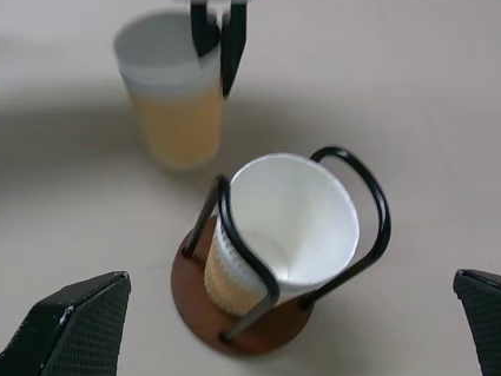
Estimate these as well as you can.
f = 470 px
Hey, can you tell me if the cup is wider than 0.047 meters? (yes/no) -> Yes.
Vertical direction only, in the image: which way is the cup from the holder near <238, 341>, up or down? -> Up.
Keeping the camera still, which direction would the cup have to move to be centred left-to-right in the image? Answer left or right. -> Right.
